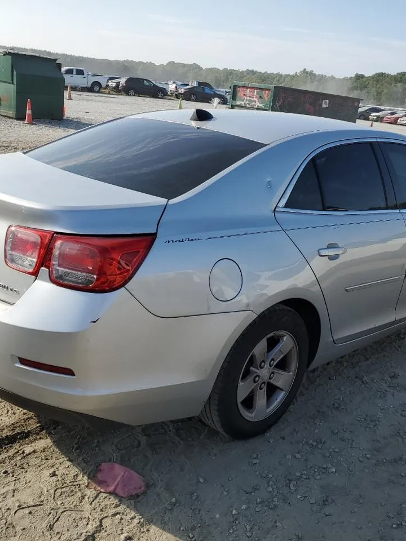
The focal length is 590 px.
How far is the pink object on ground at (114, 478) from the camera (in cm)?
285.5
